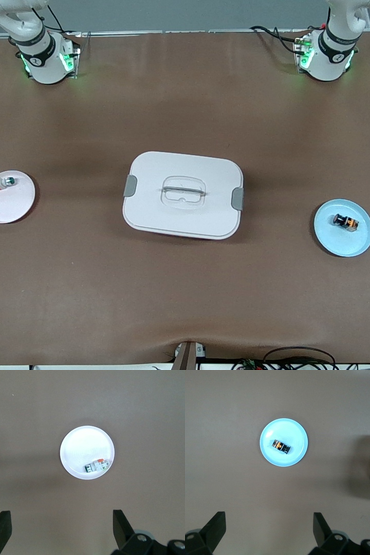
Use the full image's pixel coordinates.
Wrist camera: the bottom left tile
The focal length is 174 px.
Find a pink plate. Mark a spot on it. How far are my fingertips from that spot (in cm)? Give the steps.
Where the fingertips would meet: pixel (62, 513), depth ≈ 16.4 cm
Pink plate: pixel (79, 443), depth ≈ 59.9 cm
Ahead = object depth - fingertip depth = 59.9 - 16.4 = 43.5 cm
Right of the fingertips ≈ 3.3 cm
Down from the fingertips ≈ -8.6 cm
Total distance = √(ahead² + right² + down²) = √(43.5² + 3.3² + (-8.6)²) = 44.5 cm
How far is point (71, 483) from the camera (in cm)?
62.0
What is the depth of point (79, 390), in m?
0.579
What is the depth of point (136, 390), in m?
0.574
